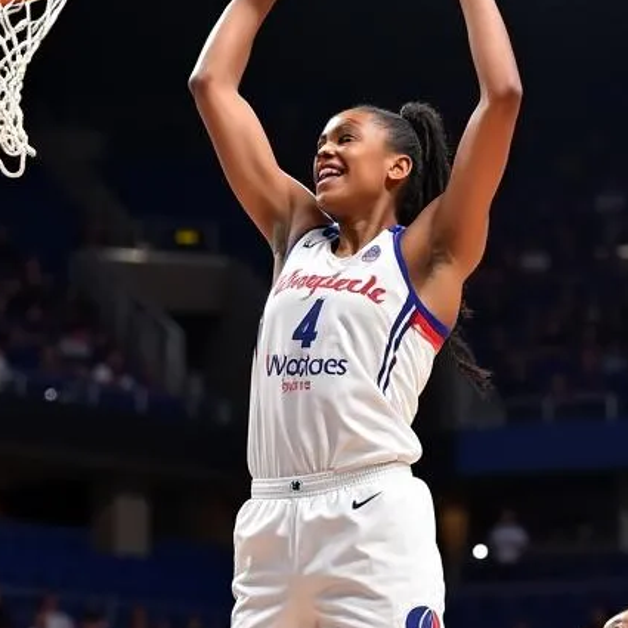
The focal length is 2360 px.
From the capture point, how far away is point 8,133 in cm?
865

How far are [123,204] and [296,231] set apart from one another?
2525 cm

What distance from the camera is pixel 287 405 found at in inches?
216

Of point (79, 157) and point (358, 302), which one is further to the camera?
point (79, 157)

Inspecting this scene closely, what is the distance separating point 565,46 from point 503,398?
550 centimetres

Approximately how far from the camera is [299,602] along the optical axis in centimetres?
536

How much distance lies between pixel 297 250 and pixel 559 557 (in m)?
23.3

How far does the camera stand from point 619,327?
94.1 ft

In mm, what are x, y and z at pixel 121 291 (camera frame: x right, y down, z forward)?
(-2351, -266, 29149)

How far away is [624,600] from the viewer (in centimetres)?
2708

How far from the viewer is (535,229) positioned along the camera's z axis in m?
30.4

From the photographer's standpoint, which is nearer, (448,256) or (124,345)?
(448,256)

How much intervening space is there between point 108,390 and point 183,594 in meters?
2.48

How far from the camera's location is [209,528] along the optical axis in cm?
2945

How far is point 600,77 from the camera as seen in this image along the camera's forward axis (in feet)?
104

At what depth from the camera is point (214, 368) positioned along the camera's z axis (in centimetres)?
3034

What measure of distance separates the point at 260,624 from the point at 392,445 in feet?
1.68

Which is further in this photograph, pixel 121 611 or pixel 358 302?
pixel 121 611

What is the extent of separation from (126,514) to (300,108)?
21.2 ft

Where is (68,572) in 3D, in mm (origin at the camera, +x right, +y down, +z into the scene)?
(-2710, 2853, 26068)

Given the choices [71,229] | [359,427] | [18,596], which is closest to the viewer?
[359,427]

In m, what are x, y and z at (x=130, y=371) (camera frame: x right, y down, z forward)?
(-2.16, 0.68, 28.04)

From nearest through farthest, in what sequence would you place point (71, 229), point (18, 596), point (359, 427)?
point (359, 427)
point (18, 596)
point (71, 229)
